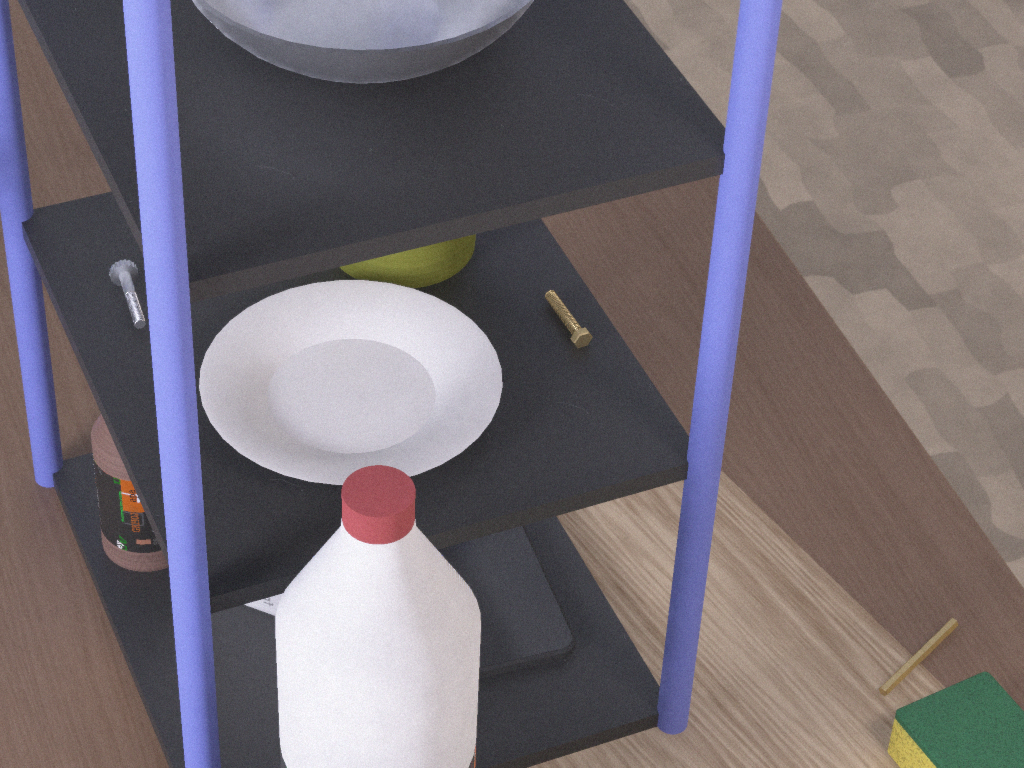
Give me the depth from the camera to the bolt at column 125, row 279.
Roughly 1.27 meters
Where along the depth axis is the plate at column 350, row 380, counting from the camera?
Roughly 1.23 meters
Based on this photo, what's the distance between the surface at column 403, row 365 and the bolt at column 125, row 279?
Roughly 0.15 meters
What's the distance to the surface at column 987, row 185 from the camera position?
Roughly 2.77 meters
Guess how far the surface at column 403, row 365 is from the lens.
Roughly 1.24 meters
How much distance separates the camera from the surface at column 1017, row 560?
Roughly 2.35 meters
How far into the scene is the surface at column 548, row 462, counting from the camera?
Roughly 1.20 meters
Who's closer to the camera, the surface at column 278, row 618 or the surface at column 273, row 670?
The surface at column 278, row 618
